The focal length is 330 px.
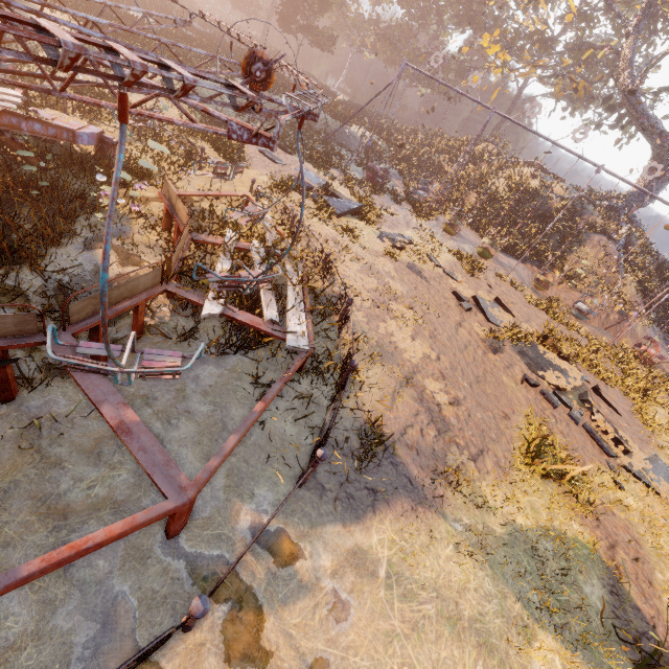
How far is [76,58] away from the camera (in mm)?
1538

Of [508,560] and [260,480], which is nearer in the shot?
[260,480]

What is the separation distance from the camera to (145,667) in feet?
10.2

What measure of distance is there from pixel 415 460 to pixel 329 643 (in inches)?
113

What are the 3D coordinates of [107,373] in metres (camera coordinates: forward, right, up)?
(3.24, -2.21, -0.38)

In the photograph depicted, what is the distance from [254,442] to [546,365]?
1080 centimetres

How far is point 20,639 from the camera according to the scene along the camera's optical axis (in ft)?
9.65

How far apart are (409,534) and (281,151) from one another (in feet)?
61.5

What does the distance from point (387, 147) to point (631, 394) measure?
26048mm

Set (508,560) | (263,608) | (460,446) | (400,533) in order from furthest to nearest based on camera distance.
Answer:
(460,446) > (508,560) > (400,533) > (263,608)

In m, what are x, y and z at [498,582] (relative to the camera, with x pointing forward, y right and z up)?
(4.92, 2.41, -3.65)

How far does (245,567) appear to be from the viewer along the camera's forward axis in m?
3.98

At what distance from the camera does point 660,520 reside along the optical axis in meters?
7.66

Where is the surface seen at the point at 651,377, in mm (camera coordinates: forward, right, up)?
(15758, 14945, -2044)

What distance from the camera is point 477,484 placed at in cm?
627

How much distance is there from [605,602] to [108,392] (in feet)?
26.7

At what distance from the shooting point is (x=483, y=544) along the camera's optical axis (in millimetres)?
5281

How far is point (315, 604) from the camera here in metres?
3.98

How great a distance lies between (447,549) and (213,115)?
6.14 meters

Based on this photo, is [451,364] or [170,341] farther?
[451,364]

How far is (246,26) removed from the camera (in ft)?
208

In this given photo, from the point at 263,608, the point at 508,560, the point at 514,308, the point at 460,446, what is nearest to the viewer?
the point at 263,608
